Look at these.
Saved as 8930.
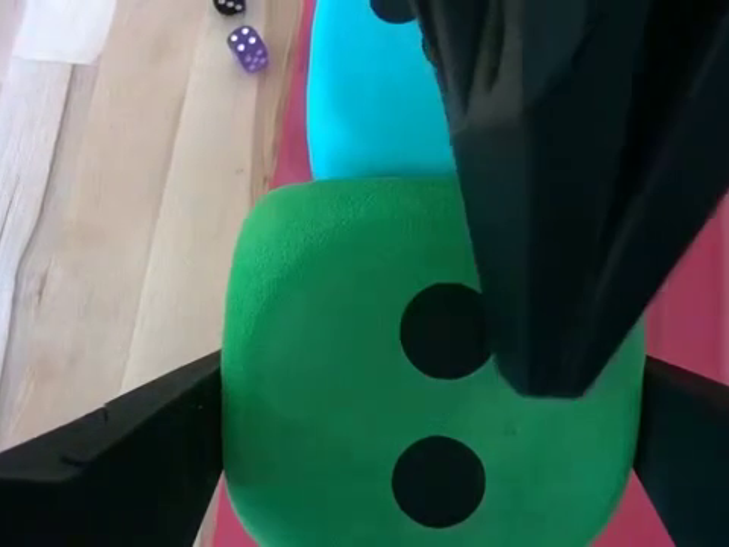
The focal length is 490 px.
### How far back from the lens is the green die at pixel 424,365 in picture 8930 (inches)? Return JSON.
{"estimate_in": 3.3}

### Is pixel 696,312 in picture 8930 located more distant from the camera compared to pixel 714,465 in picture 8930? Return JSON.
{"estimate": true}

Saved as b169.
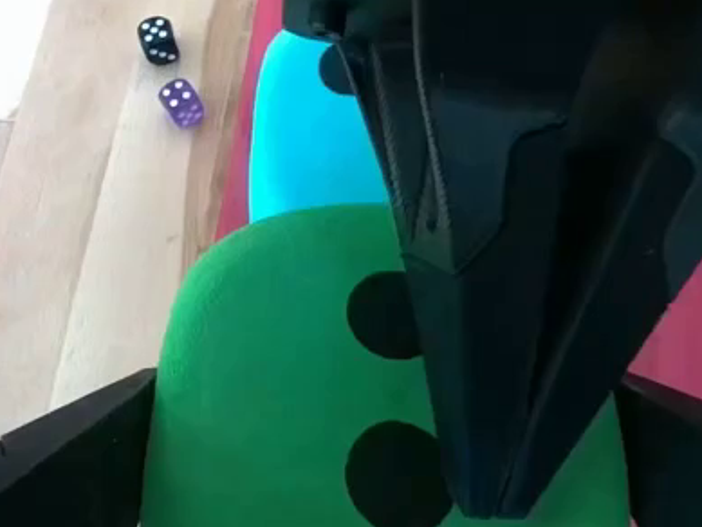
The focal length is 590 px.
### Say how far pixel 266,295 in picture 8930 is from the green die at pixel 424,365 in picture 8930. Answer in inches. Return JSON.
{"estimate_in": 1.2}

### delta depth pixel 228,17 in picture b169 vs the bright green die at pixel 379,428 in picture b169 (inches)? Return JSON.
{"estimate_in": 6.6}

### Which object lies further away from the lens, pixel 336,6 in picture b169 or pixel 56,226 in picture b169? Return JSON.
{"estimate": "pixel 56,226 in picture b169"}

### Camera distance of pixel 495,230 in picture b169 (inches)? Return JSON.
{"estimate_in": 2.6}

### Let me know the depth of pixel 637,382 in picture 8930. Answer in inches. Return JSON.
{"estimate_in": 3.4}

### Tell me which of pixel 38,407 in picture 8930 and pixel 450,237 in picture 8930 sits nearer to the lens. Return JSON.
{"estimate": "pixel 450,237 in picture 8930"}

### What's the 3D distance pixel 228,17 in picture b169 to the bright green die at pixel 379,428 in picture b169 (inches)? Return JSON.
{"estimate_in": 8.7}

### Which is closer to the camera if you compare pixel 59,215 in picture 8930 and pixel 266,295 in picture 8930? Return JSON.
{"estimate": "pixel 266,295 in picture 8930"}

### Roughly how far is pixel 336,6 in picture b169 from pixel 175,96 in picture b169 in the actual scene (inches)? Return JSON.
{"estimate_in": 6.5}

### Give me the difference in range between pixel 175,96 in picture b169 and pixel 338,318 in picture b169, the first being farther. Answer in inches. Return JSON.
{"estimate_in": 5.5}

